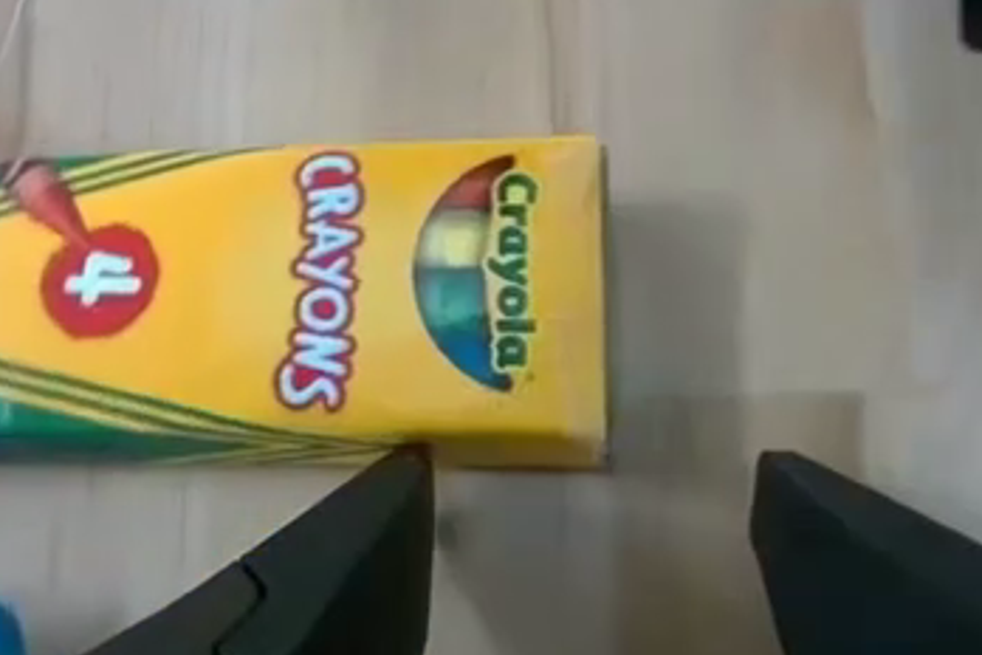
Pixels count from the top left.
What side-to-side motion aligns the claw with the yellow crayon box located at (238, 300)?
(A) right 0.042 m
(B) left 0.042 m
B
